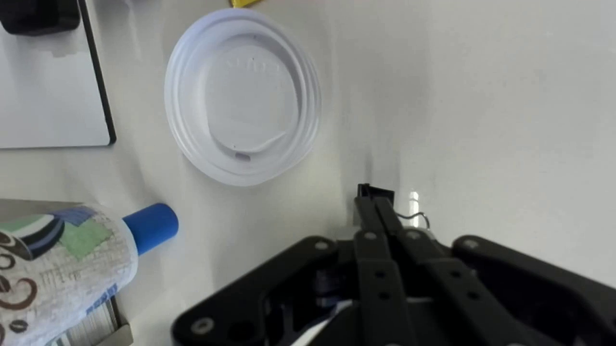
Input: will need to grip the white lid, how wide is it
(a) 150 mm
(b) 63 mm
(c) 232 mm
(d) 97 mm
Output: d
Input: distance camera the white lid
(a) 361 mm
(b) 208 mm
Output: b
